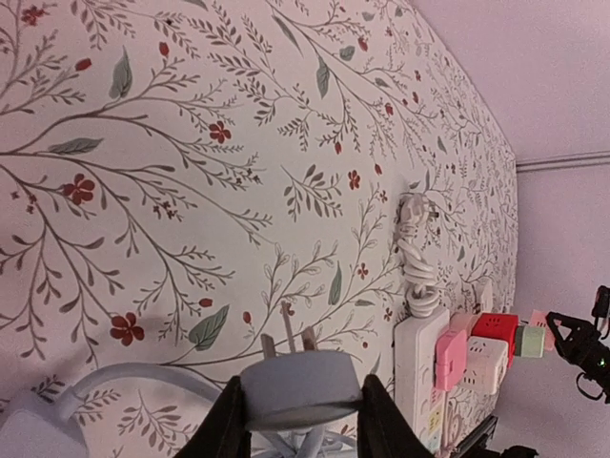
Tell me the distance from the viewpoint to pixel (274,221). Reply in plain English.
The camera is separated from pixel (274,221) by 21.6 centimeters.
Tell me the distance from the viewpoint to pixel (235,158). Reply in plain English.
The camera is separated from pixel (235,158) by 19.8 centimeters.
Tell me the distance from the viewpoint to pixel (30,165). Reply in plain English.
The camera is separated from pixel (30,165) by 11.8 centimeters.
Tell me the distance from the viewpoint to pixel (175,418). Reply in plain English.
The camera is separated from pixel (175,418) by 16.1 centimeters.
Tell me the distance from the viewpoint to pixel (546,91). Reply in plain English.
The camera is separated from pixel (546,91) by 49.7 centimeters.
Tell me the distance from the viewpoint to pixel (520,17). Reply in plain English.
The camera is separated from pixel (520,17) by 35.5 centimeters.
How much distance separates the camera from pixel (353,305)? Reply in plain English.
From the lens, pixel (353,305) is about 26.8 centimeters away.
Judging from the image, how far is pixel (235,158) from pixel (30,165)? Reply in plain English.
The estimated distance from pixel (30,165) to pixel (235,158) is 12.2 centimeters.
